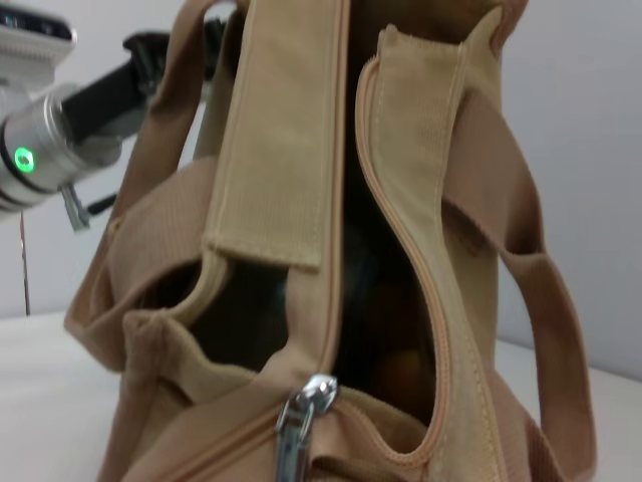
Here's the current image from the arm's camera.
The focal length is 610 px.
From the viewpoint of this photo, pixel (x=409, y=176) is 21 cm away.
Of pixel (x=547, y=125) and pixel (x=292, y=421), the one farther from the camera is pixel (x=547, y=125).
The camera's distance to pixel (x=624, y=357) comes out to 64 cm.
Measured in 3D, the distance from pixel (x=186, y=59) to pixel (x=292, y=421) is 18 cm.
The camera's distance to pixel (x=186, y=59) comes out to 27 cm.
Along the camera's viewing axis, pixel (x=516, y=163) is 26 cm out.
Measured in 3D, the distance from pixel (x=516, y=163) to pixel (x=624, y=357) is 46 cm.
From where the picture was taken, pixel (x=54, y=418) is about 53 cm away.
